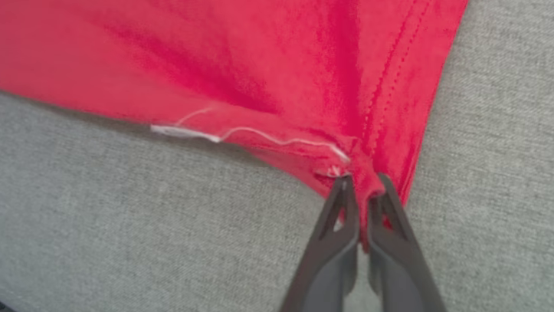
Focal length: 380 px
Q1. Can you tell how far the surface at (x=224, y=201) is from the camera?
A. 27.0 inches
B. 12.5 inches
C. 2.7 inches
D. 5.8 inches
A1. D.

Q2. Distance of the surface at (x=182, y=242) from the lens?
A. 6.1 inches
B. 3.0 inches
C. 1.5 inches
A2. A.

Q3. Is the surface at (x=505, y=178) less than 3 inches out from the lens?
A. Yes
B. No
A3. B.

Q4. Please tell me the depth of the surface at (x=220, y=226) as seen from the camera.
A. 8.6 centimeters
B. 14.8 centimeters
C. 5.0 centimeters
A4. B.

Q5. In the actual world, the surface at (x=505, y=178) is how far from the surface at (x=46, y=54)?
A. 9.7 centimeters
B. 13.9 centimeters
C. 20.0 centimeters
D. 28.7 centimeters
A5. C.

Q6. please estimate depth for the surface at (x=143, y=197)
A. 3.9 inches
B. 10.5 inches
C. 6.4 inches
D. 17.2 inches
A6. C.

